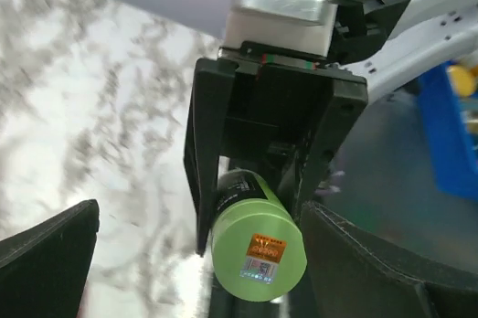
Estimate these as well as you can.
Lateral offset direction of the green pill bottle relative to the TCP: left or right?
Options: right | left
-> right
